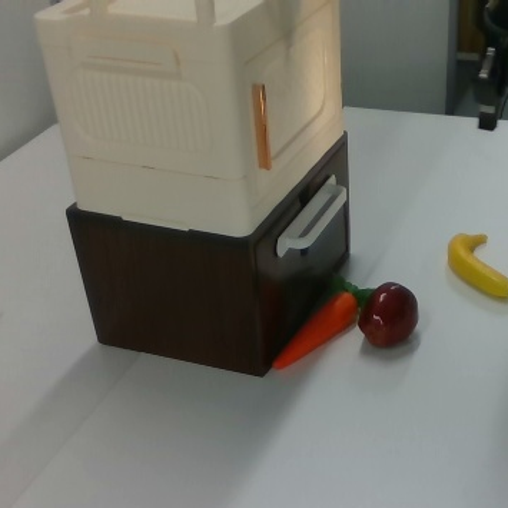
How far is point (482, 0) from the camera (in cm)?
95.9
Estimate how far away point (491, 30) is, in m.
0.970
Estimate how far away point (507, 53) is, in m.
0.999
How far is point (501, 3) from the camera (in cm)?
95.4
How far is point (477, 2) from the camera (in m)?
0.971
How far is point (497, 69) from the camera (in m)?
1.001
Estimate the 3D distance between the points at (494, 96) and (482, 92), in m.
0.014
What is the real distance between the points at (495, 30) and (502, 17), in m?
0.016
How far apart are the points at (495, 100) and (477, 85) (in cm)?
3.8
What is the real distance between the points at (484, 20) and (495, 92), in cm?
8.1
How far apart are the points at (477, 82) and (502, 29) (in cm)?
6.2
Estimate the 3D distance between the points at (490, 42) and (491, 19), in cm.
2.5
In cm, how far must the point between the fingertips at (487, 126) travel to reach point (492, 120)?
1.5
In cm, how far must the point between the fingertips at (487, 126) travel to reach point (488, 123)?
1.8
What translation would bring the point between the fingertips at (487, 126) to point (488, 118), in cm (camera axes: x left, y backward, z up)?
0.2, 2.2, 0.5
